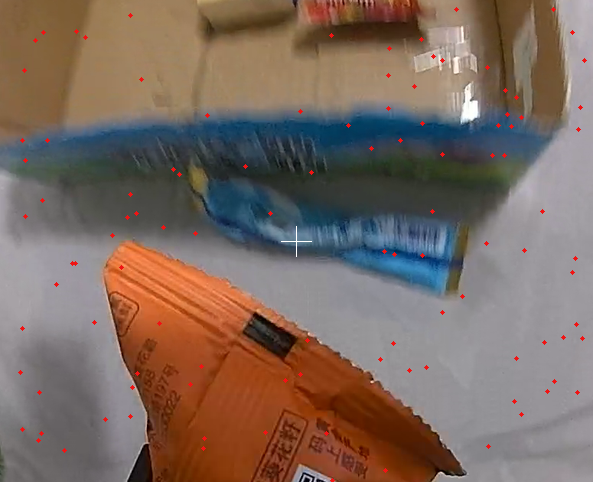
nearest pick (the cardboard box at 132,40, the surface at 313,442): The surface at 313,442
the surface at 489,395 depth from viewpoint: 25.5 cm
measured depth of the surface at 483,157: 22.7 cm
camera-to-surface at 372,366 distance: 27.3 cm
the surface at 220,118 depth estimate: 20.6 cm
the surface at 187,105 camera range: 32.4 cm
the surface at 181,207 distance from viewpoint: 31.8 cm
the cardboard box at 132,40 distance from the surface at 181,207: 15.6 cm
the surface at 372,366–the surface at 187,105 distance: 21.8 cm
